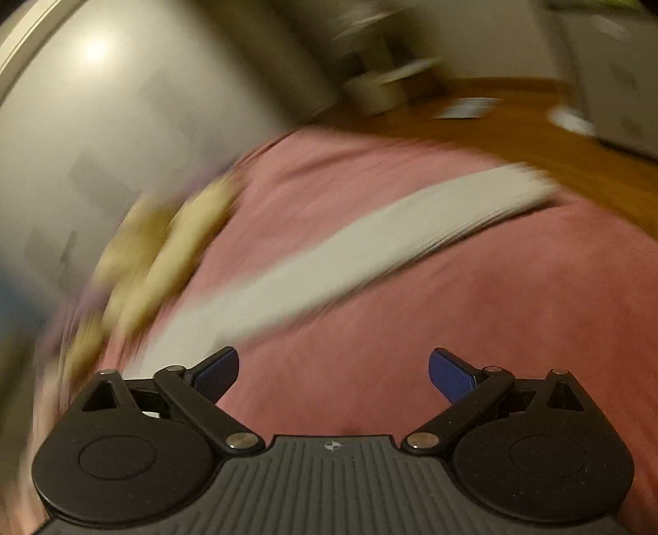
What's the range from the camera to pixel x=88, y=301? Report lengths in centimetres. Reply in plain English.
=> The range from the camera to pixel x=88, y=301 is 80.7 centimetres.
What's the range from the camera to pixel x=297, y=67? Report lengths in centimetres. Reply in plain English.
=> The range from the camera to pixel x=297, y=67 is 288.2 centimetres.
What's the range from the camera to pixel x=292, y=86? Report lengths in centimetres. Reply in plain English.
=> The range from the camera to pixel x=292, y=86 is 301.8 centimetres.
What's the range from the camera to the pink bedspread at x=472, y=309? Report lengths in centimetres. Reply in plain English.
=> The range from the camera to the pink bedspread at x=472, y=309 is 16.5 centimetres.
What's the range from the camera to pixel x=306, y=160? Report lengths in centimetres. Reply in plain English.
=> The range from the camera to pixel x=306, y=160 is 52.9 centimetres.
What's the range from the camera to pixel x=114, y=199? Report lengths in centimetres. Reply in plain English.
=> The range from the camera to pixel x=114, y=199 is 181.2 centimetres.
